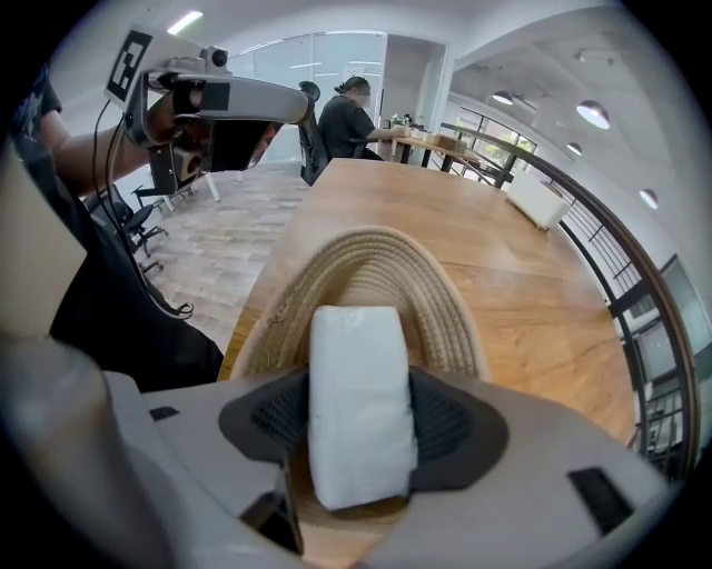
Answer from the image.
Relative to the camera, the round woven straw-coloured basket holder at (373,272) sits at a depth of 19 cm.
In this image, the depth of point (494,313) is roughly 22 cm.
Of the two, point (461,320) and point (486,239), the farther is point (486,239).
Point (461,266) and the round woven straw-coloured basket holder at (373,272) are 19 cm apart.
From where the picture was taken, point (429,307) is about 14 cm away.
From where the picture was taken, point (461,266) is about 27 cm away.
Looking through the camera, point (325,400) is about 7 cm away.
